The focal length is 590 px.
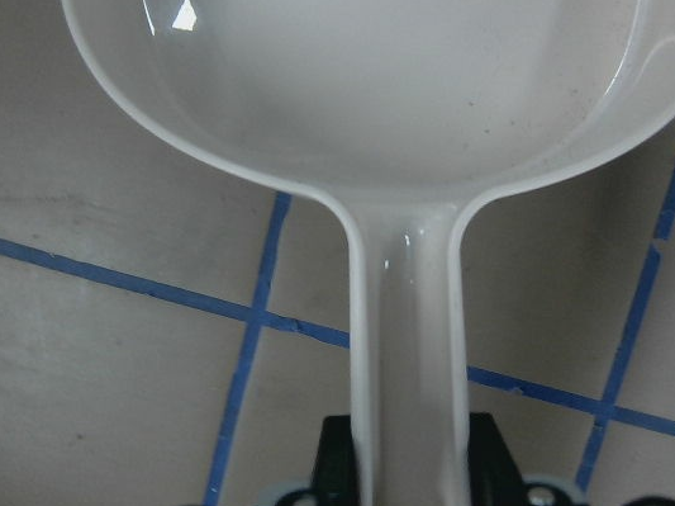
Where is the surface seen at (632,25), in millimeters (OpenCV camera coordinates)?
(109, -84, 210)

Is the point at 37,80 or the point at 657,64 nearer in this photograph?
the point at 657,64

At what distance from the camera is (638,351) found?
37.3 centimetres

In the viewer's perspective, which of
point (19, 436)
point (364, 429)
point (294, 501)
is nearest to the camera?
point (294, 501)

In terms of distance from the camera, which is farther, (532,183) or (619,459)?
(619,459)

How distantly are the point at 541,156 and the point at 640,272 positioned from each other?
0.677 ft

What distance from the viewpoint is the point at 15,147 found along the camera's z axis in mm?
368

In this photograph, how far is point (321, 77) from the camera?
22.3 centimetres

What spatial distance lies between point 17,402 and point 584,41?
0.385 metres

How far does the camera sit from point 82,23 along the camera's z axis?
18.5 cm

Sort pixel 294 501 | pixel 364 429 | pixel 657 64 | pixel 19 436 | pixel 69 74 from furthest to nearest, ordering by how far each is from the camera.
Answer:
1. pixel 19 436
2. pixel 69 74
3. pixel 657 64
4. pixel 364 429
5. pixel 294 501

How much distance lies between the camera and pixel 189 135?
0.617ft

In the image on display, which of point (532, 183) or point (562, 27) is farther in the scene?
point (562, 27)

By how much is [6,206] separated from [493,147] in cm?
30.7

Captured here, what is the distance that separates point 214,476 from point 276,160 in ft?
0.836

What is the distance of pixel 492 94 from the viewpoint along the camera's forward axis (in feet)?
0.713

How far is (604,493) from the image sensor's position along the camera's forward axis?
0.385 metres

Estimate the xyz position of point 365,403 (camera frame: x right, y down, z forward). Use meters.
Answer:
(0.007, 0.036, 0.141)

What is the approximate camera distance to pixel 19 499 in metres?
0.394

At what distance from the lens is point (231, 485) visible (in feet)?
1.280

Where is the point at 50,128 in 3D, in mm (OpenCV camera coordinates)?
(-176, -76, 366)

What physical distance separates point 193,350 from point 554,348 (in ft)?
0.756

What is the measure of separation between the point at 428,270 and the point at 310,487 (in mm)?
63
